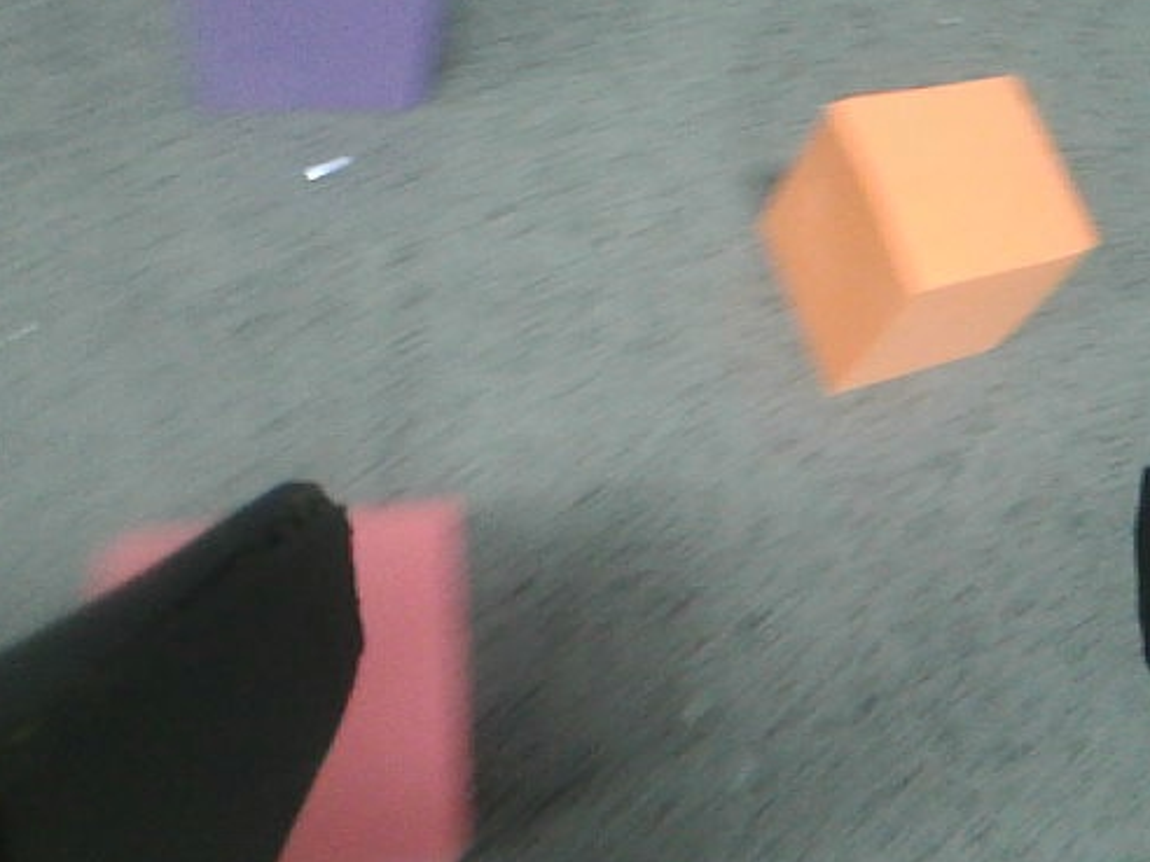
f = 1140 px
Of left or right, which half of the picture lacks the orange cube at (929, 230)? left
Under the rule 'ignore the orange cube at (929, 230) unless it is the farther of it and the red-pink cube at (393, 697) from the lens', is the orange cube at (929, 230) ignored? no
Moving sideways, through which edge could the orange cube at (929, 230) leave the frame only after the longer trip: left or right? left
In normalised coordinates running from -1 at the right edge to +1 at the left edge, is the red-pink cube at (393, 697)'s horizontal coordinate positive or negative? positive
